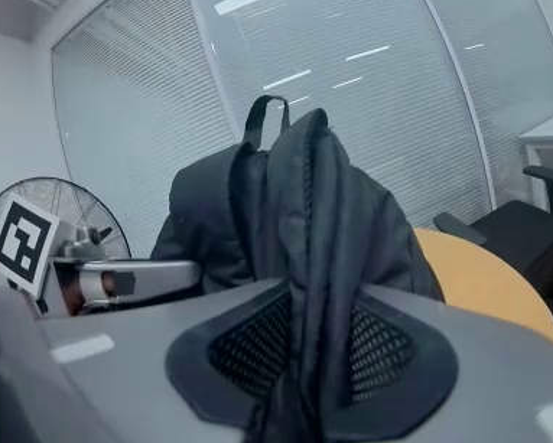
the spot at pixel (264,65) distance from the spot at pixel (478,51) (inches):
43.2
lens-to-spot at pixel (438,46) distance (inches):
24.8
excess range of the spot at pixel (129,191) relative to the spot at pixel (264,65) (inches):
9.9
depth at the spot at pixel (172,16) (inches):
29.7
